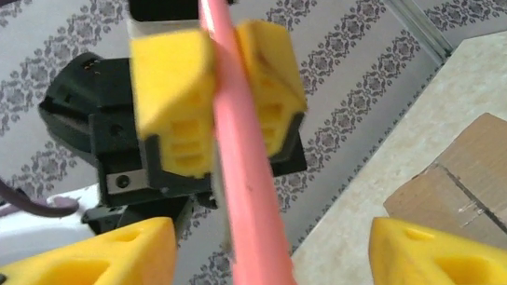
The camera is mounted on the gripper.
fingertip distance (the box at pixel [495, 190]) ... 25.4 centimetres
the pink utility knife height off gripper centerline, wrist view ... up by 1.2 centimetres
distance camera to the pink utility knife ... 9.2 centimetres
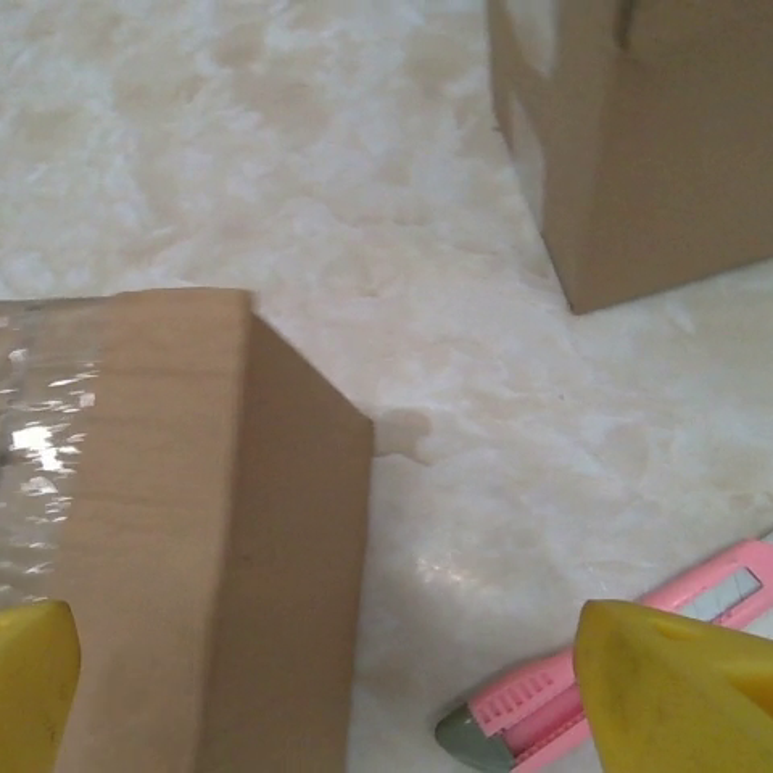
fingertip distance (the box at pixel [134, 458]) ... 8.8 centimetres
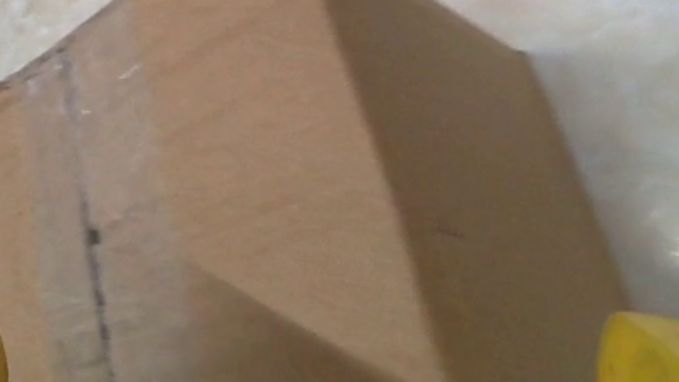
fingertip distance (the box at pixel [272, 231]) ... 2.7 centimetres
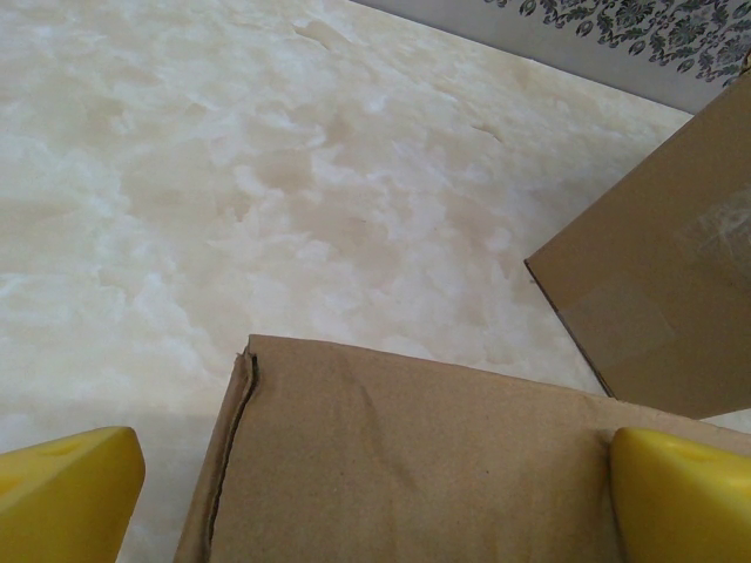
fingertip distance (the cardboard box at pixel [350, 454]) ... 0.6 centimetres
